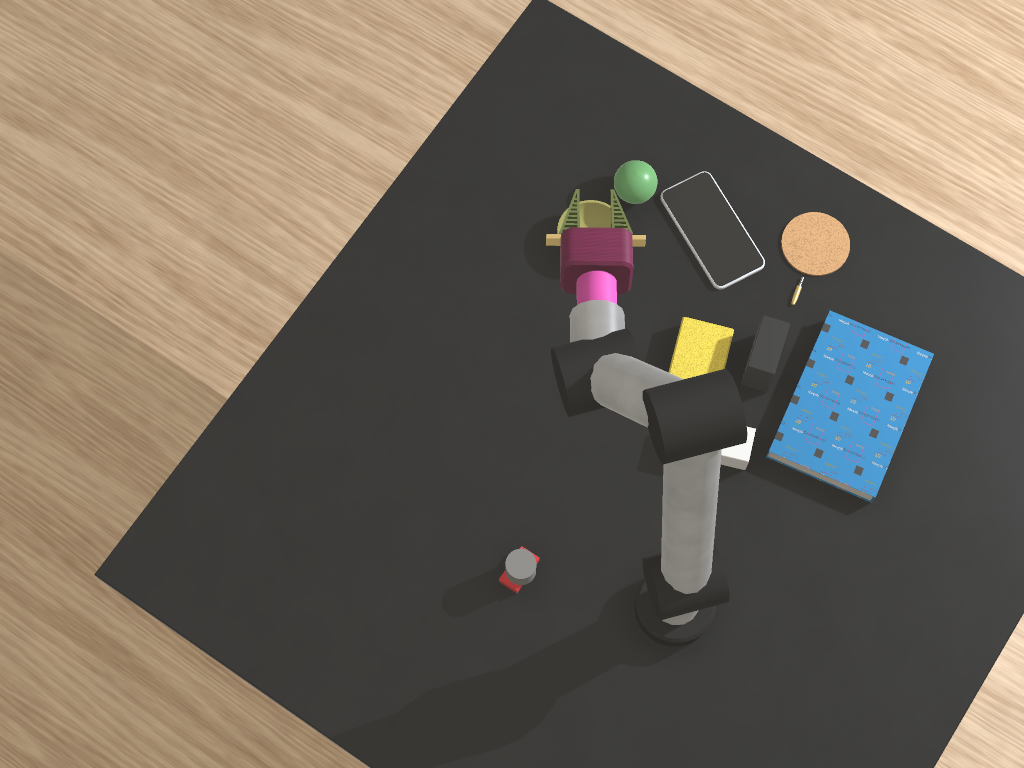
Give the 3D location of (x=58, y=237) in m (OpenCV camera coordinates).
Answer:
(-0.808, -0.261, 3.008)

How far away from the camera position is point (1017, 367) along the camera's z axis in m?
2.14

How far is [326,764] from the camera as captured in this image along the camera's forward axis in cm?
270.9

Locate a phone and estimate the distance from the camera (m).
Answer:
[712,230], 2.197 m

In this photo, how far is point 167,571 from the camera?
2066mm

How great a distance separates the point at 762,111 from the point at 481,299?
1.10 meters

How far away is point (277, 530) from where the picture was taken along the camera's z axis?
6.828 ft

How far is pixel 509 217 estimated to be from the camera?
221.4 centimetres

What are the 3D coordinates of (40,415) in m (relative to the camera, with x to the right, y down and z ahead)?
(-0.811, 0.054, 2.902)

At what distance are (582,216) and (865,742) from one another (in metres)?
0.75

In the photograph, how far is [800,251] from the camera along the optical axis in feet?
7.19

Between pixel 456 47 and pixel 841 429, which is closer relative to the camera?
pixel 841 429

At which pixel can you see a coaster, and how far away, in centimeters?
(815, 244), 219.4 centimeters

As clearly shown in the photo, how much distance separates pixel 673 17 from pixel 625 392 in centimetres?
167.8

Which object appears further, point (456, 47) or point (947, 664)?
point (456, 47)

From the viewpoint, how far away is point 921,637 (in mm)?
2033

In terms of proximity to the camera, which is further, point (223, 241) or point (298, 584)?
point (223, 241)

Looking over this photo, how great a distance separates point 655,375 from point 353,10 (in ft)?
5.71

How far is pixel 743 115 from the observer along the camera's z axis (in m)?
2.26
